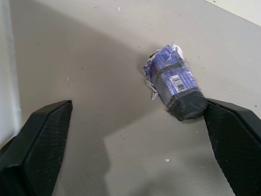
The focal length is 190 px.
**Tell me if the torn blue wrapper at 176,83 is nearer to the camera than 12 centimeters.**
yep

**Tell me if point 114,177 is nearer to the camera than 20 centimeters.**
yep

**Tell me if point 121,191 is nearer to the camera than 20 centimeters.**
yep

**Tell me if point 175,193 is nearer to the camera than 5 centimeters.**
nope

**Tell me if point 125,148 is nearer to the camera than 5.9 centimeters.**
nope

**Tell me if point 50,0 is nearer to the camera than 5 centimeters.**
nope

